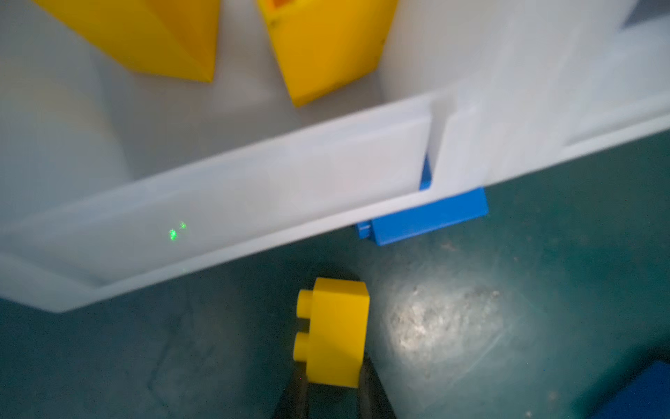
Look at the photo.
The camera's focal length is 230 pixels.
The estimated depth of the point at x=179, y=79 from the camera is 3.5 inches.
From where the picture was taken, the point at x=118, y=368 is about 3.8 inches away.
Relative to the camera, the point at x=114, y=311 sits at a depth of 3.8 inches.
